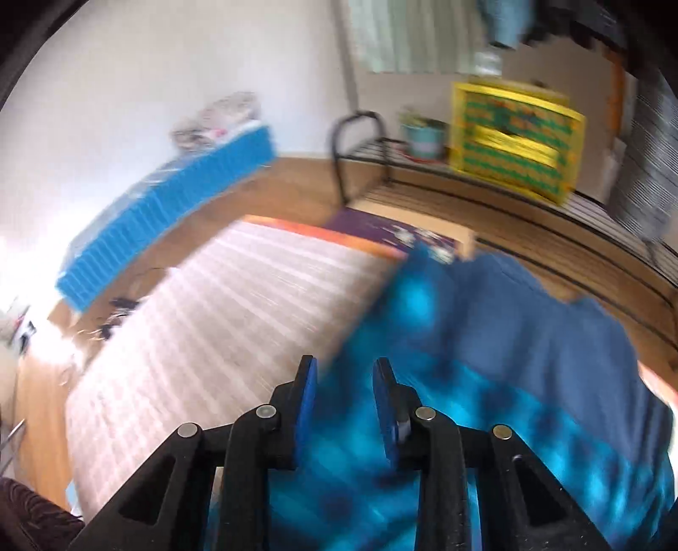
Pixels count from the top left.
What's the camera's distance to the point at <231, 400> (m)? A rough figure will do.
0.23
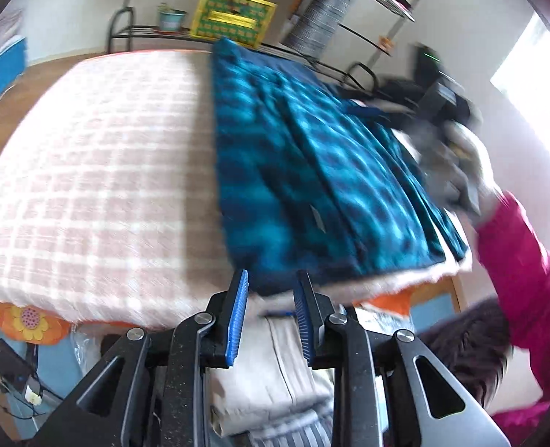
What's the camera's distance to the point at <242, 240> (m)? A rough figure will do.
0.21
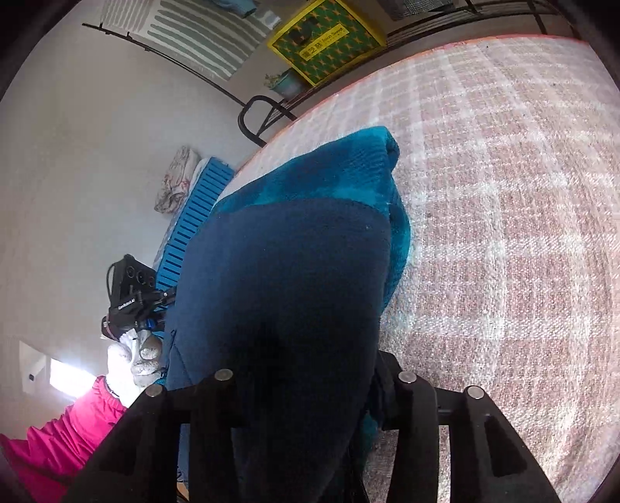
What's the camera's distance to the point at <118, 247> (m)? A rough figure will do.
1.88
